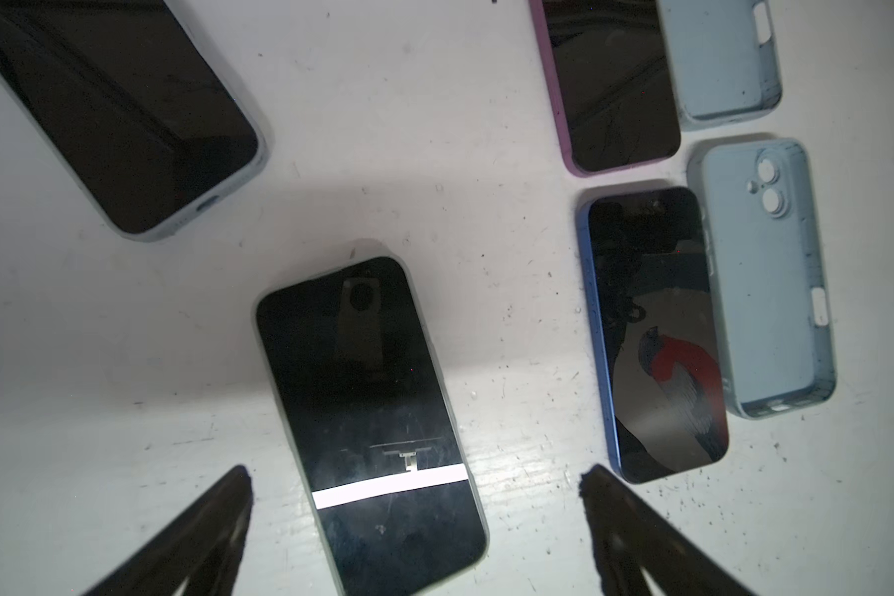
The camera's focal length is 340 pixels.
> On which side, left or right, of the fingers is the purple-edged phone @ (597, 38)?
right
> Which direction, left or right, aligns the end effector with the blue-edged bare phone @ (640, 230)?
right
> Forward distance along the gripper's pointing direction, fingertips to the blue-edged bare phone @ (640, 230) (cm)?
11.5 centimetres
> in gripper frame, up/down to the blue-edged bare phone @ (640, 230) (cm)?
up by 3.3 centimetres
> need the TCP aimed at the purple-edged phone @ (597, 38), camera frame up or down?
up
